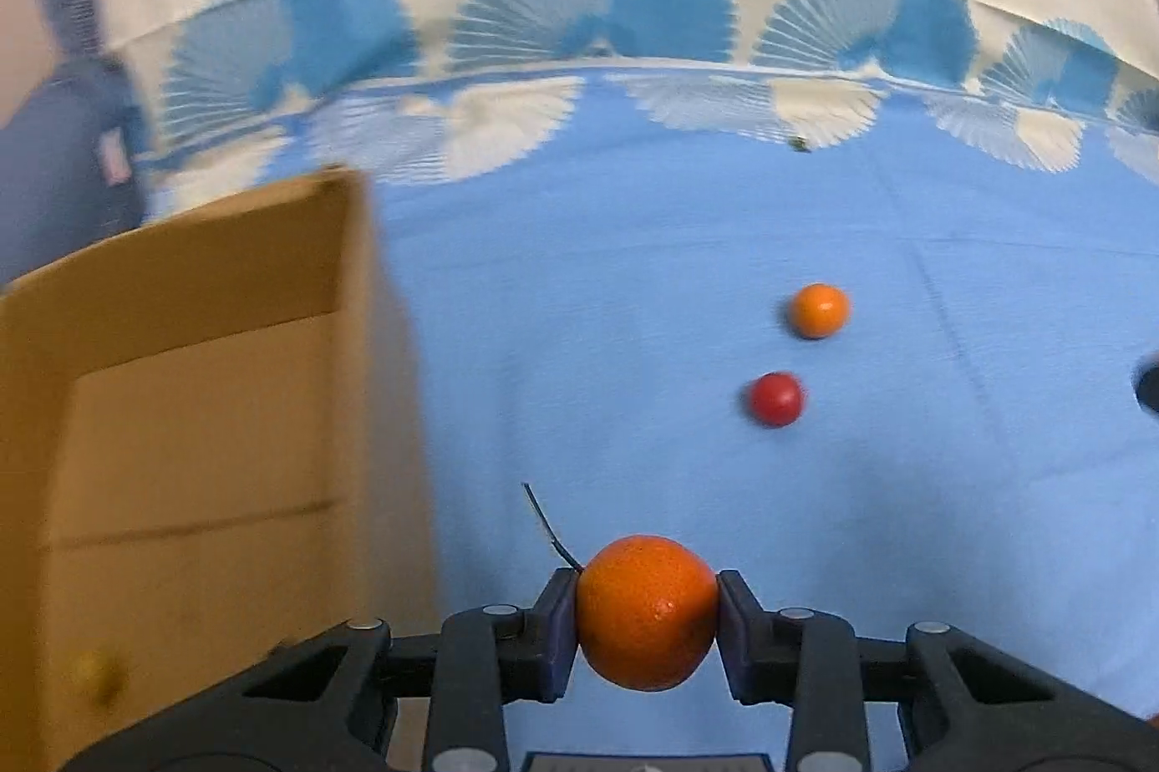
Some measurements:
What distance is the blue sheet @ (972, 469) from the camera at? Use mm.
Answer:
approximately 350 mm
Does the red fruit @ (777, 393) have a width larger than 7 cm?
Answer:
no
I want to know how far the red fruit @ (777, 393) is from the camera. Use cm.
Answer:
approximately 34.5 cm
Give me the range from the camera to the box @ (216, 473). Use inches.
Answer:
approximately 11.4 in
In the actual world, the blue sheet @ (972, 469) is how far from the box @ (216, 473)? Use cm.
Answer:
approximately 44.9 cm
